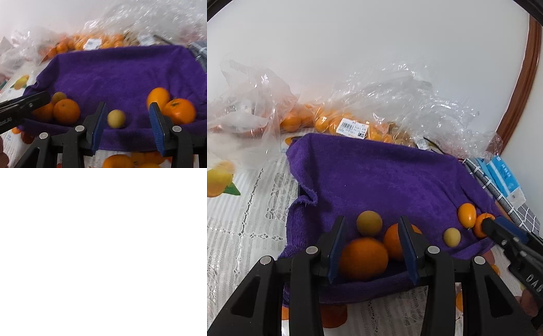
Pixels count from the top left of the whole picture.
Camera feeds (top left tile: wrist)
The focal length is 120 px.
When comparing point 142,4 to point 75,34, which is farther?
point 75,34

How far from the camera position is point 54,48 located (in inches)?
15.09

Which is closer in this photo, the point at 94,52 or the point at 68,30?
the point at 94,52

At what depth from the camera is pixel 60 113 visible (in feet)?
0.558

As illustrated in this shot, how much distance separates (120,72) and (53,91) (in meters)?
0.150

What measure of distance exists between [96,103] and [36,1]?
20.92 inches

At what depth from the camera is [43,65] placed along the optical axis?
0.370 meters

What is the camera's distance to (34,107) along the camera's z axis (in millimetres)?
147

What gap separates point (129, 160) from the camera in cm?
11.1

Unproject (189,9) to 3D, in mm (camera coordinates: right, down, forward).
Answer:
(262, -236, 267)

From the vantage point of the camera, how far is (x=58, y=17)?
0.432m

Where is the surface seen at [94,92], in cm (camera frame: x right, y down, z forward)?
(-1.7, 1.5, 22.7)

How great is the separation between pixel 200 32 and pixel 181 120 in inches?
12.40

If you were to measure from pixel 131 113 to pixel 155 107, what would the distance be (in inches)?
3.14

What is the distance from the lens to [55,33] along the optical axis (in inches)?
14.39

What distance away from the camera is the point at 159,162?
11.7cm

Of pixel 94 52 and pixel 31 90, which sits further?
pixel 94 52
